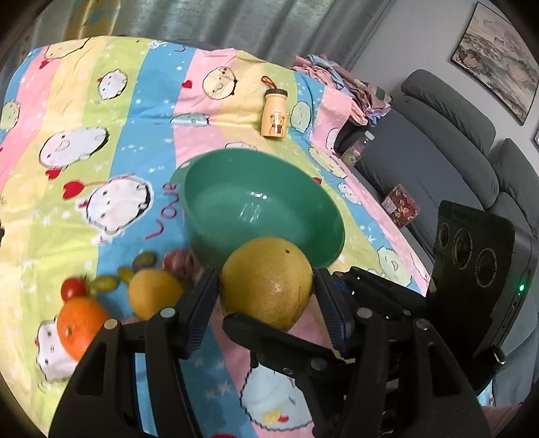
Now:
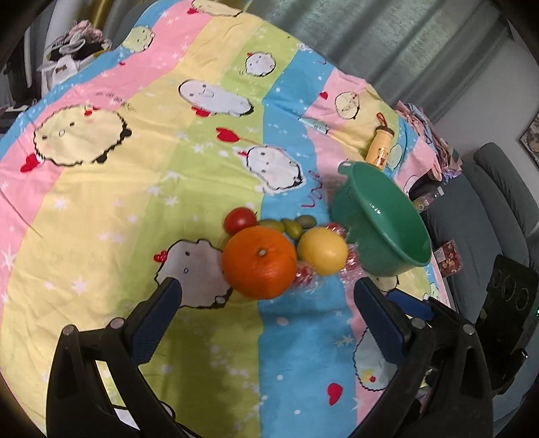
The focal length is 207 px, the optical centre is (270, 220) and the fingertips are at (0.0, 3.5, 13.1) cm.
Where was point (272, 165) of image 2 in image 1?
[114, 201]
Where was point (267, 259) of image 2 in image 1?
[73, 338]
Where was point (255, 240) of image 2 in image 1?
[63, 319]
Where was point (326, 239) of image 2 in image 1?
[137, 285]
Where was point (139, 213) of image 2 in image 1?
[18, 308]
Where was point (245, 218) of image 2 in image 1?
[72, 288]
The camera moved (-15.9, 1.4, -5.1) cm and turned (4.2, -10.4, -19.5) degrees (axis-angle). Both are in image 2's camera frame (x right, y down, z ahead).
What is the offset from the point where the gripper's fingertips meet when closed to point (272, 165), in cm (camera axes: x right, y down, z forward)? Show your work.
Match in image 1: (114, 201)
Lens distortion: too large to triangulate
Estimated depth ≈ 31.5 cm
Right of the camera ≈ 0.4 cm
Down from the camera ≈ -8.6 cm
From the fingertips = (right, down, depth) − fingertips = (0.4, -8.6, 31.5) − (0.0, 3.5, 13.1) = (0.4, -12.1, 18.4) cm
Would closing now pinch that exact spot? no
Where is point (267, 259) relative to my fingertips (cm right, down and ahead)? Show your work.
Match in image 1: (73, 338)
Lens distortion: too large to triangulate
Estimated depth ≈ 15.7 cm
Right of the camera = (x − centre x) × depth / focal length = (267 − 270) × 15.7 / 207 = -0.2 cm
Down from the camera = (y − centre y) × depth / focal length = (259 − 220) × 15.7 / 207 = 3.0 cm
From the fingertips = (right, down, depth) − fingertips = (-0.2, 3.0, 15.7) − (0.0, 3.5, 13.1) = (-0.2, -0.5, 2.6) cm
Would closing now pinch that exact spot? no
